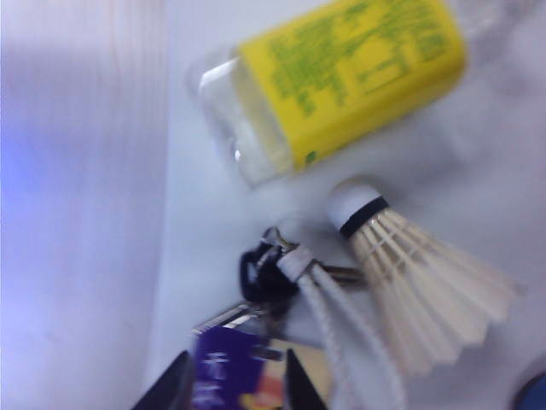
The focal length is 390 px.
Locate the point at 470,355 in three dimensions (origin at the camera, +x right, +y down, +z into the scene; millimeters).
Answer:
(100, 79, 203)

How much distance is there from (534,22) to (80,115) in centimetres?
27.9

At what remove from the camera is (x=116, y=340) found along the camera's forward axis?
0.235 meters

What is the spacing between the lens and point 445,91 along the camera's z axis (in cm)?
16.9

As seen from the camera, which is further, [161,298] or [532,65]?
[532,65]

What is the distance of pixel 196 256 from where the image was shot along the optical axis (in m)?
0.191

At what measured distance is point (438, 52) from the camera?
0.505 feet

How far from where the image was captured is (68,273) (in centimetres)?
23.5

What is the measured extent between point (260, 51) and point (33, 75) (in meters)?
0.179

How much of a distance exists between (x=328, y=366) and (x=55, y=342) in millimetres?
161

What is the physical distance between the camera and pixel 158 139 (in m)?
0.250

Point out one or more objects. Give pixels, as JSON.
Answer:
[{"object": "white cord", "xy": [322, 319]}]

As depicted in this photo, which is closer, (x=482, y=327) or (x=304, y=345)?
(x=482, y=327)

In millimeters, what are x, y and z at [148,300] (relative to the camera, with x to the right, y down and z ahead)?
(-80, 59, 239)

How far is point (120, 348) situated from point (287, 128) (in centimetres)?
17.6

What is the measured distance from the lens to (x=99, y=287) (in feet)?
0.776

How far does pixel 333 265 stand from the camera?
7.82 inches

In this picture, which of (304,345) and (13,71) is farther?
(13,71)
